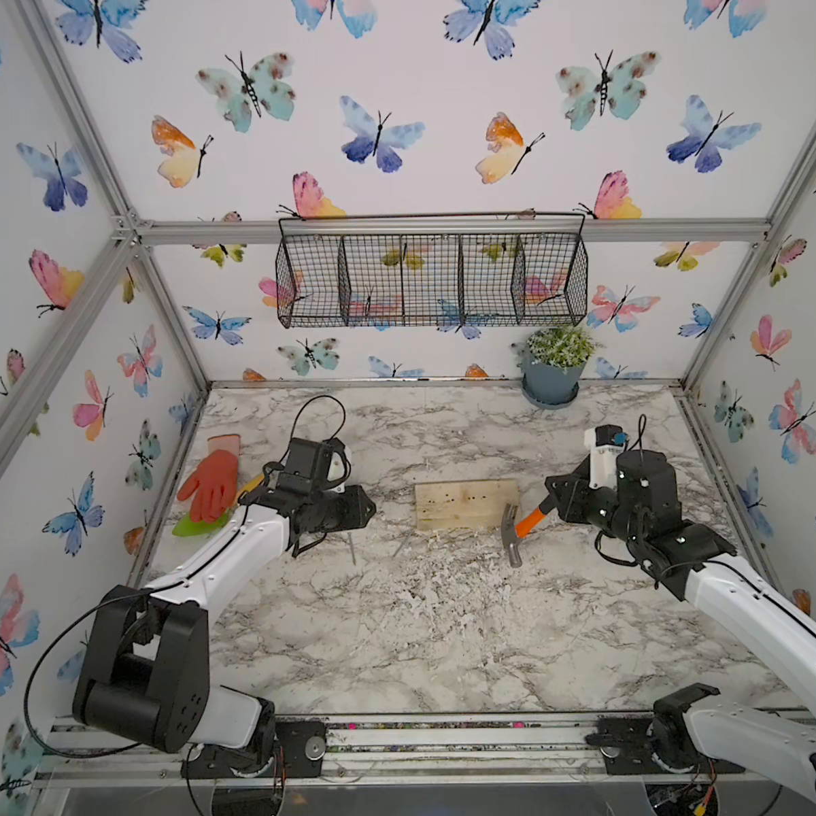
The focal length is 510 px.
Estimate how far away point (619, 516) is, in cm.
67.2
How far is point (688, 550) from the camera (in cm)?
57.7
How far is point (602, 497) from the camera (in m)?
0.71
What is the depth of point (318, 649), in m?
0.85
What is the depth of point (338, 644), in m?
0.85
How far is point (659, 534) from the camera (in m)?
0.62
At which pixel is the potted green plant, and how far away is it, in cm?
(557, 356), 109.1 cm
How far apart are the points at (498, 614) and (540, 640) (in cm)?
8.0
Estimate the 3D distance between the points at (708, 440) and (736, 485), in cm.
12.7
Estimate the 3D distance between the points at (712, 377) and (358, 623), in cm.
96.5
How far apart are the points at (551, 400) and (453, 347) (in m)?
0.26
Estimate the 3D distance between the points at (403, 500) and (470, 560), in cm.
18.0
